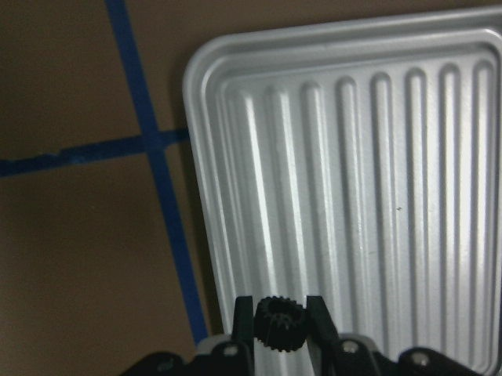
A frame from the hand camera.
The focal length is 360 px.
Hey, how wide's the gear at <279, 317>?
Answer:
About 0.8 inches.
